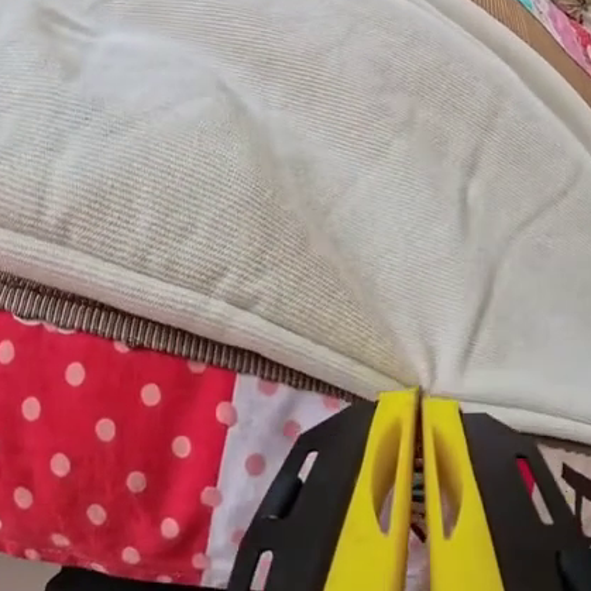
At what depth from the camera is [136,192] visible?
0.513 feet

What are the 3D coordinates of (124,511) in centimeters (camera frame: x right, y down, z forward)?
(-8.1, 8.6, 15.5)

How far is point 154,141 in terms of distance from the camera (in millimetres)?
163

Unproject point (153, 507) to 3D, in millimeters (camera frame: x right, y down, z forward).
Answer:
(-69, 88, 161)

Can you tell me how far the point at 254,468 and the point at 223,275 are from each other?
0.090 m

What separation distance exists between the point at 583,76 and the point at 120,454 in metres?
1.031

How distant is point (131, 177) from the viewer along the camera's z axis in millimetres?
157

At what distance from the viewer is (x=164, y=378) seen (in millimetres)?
177

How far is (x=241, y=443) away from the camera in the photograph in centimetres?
18.1

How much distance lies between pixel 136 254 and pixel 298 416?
0.105 m

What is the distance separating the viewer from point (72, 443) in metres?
0.151

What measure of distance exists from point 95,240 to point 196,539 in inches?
5.32

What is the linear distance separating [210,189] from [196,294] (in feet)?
0.143

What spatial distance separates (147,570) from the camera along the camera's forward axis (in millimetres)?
155

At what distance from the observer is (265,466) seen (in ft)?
0.597

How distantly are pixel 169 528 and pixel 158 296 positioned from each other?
100 mm

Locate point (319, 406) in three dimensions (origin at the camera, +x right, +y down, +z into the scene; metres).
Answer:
(0.011, 0.055, 0.196)

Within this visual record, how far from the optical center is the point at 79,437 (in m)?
0.154
